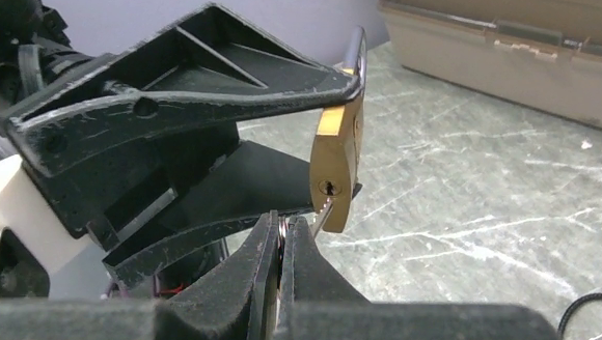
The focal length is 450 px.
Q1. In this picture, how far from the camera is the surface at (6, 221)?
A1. 0.179 m.

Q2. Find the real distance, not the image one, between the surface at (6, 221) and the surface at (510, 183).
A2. 0.483 m.

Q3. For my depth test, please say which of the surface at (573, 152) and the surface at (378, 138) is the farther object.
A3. The surface at (378, 138).

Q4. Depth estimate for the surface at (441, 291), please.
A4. 0.453 m.

